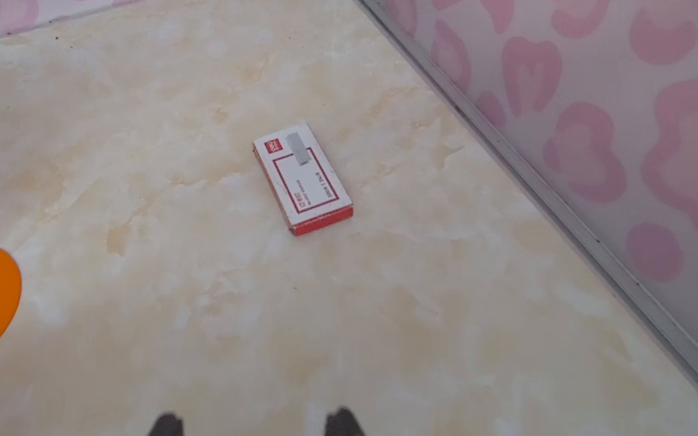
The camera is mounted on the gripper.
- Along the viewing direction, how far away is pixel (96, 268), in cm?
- About 28.1 centimeters
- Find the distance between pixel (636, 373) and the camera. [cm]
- About 28.4 centimeters
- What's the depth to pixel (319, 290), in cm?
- About 29.0 centimeters
